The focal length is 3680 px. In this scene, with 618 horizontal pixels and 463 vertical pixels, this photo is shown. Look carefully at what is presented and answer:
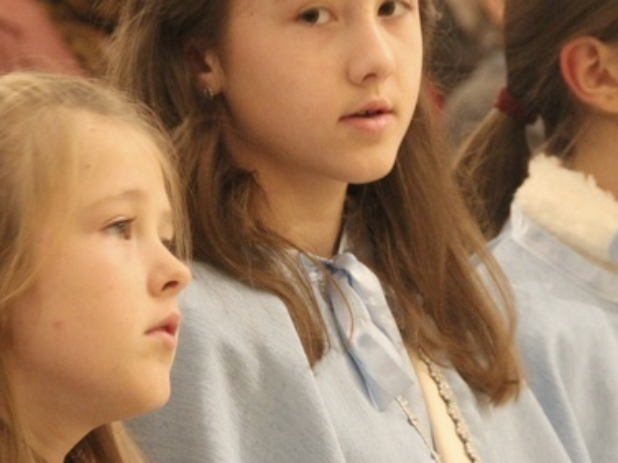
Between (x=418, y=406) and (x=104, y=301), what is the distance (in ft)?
2.99

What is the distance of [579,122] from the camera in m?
5.12

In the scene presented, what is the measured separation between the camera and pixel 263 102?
4095mm

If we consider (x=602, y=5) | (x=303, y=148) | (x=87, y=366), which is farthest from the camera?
(x=602, y=5)

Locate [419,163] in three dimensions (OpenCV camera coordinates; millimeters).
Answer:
(136, -84, 4526)

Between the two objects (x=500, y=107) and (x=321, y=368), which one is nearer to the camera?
(x=321, y=368)

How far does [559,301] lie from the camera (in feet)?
16.0

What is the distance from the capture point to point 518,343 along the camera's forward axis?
15.6ft

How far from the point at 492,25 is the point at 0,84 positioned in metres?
4.15

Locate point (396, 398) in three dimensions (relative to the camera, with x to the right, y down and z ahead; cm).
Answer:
(10, 19, 425)

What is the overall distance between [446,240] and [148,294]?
3.41 ft

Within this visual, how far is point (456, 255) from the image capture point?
450cm

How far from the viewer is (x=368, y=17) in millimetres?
4073

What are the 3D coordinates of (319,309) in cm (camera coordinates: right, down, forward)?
(1, 9, 414)

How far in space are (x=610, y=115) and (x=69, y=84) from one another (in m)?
1.55

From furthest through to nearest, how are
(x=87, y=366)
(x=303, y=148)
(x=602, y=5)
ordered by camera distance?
(x=602, y=5)
(x=303, y=148)
(x=87, y=366)

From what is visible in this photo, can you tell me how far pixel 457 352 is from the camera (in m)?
4.43

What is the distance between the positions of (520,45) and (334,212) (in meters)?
0.87

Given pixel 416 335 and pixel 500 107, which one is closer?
pixel 416 335

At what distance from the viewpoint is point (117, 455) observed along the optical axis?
146 inches

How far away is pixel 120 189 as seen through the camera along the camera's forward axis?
3520 mm

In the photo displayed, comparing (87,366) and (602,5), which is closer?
(87,366)

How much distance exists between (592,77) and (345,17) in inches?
39.9
